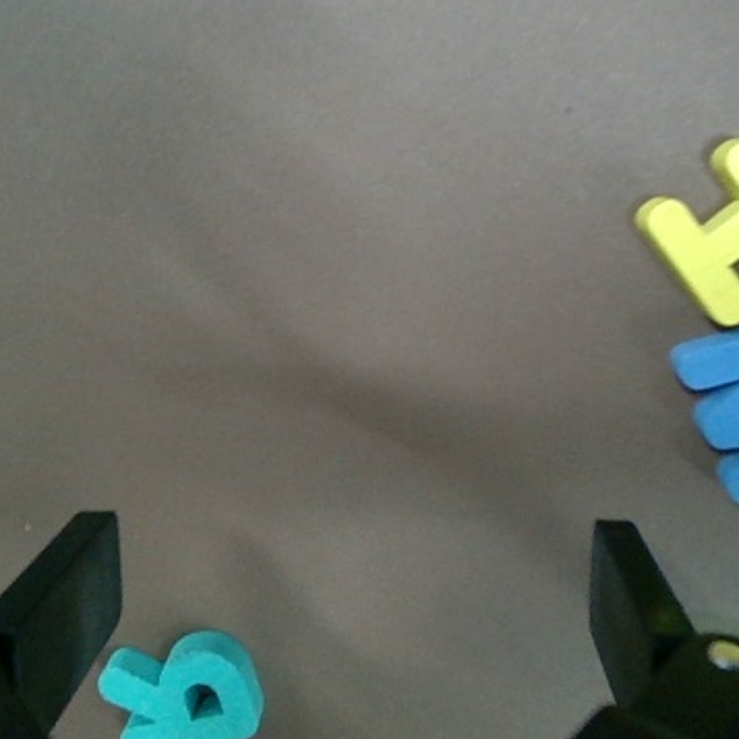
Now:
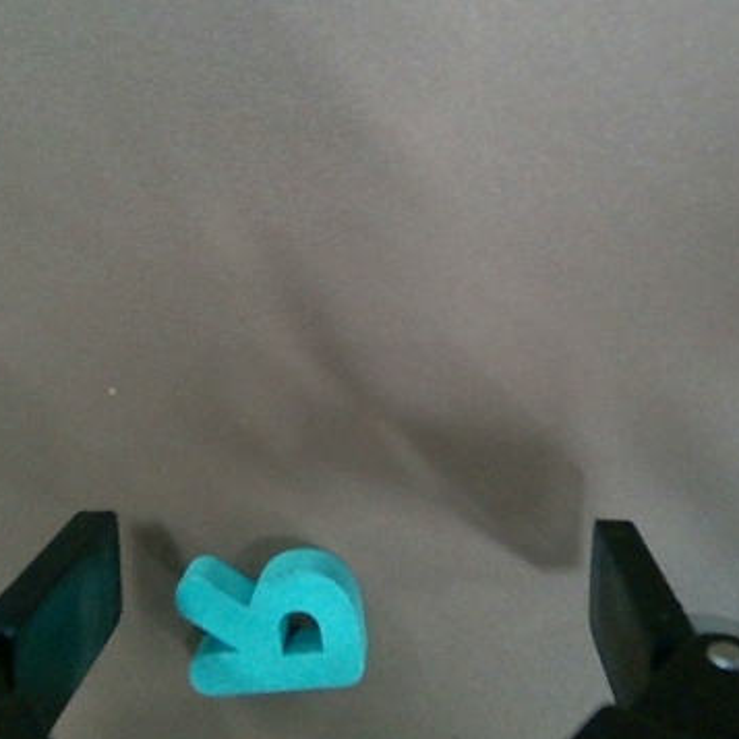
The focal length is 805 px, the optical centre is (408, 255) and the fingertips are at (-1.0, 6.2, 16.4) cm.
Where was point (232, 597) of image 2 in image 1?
[144, 679]
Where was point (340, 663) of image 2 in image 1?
[238, 722]
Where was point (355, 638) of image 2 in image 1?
[248, 703]
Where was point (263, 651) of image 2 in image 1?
[177, 719]
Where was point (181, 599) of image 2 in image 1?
[102, 686]
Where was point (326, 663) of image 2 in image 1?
[227, 723]
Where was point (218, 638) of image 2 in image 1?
[137, 713]
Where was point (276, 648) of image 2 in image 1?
[186, 716]
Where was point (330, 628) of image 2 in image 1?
[227, 696]
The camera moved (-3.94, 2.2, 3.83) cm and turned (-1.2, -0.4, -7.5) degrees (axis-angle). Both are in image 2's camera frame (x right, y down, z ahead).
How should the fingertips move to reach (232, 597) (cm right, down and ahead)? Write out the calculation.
In image 1: (144, 679)
Lens distortion: small
Without the rotation = (144, 679) rotated by (1.2, 0.4, 7.5) degrees = (102, 620)
Shift in x = 102 - 232 = -130 px
Pixels from centre = 102 - 408 = -306 px
Depth = (focal length × move right - pixels from centre × move ahead) / shift = (805 × (-3.94) - (-306) × 3.83) / (-130) = (-3171.7 - (-1171.98)) / (-130) = -1999.72 / (-130) = 15.4 cm
Right of the camera = (x - centre x) × depth / focal length = (232 - 408) × 15.4 / 805 = -3.4 cm
Down from the camera = (y - centre y) × depth / focal length = (597 - 255) × 15.4 / 805 = 6.5 cm
From the fingertips = (right, down, depth) - fingertips = (-3.4, 6.5, 15.4) - (-1.0, 6.2, 16.4) = (-2.4, 0.3, -1.0) cm
Would the fingertips close on that exact spot? maybe
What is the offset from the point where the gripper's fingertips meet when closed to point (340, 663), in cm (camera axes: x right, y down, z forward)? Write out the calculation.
In image 1: (238, 722)
Lens distortion: small
Without the rotation = (238, 722) rotated by (1.2, 0.4, 7.5) degrees = (188, 674)
Shift in x = 188 - 340 = -152 px
Pixels from centre = 188 - 408 = -220 px
Depth = (focal length × move right - pixels from centre × move ahead) / shift = (805 × (-3.94) - (-220) × 3.83) / (-152) = (-3171.7 - (-842.6)) / (-152) = -2329.1 / (-152) = 15.3 cm
Right of the camera = (x - centre x) × depth / focal length = (340 - 408) × 15.3 / 805 = -1.3 cm
Down from the camera = (y - centre y) × depth / focal length = (663 - 255) × 15.3 / 805 = 7.8 cm
From the fingertips = (right, down, depth) - fingertips = (-1.3, 7.8, 15.3) - (-1.0, 6.2, 16.4) = (-0.3, 1.6, -1.1) cm
Would the fingertips close on that exact spot? maybe
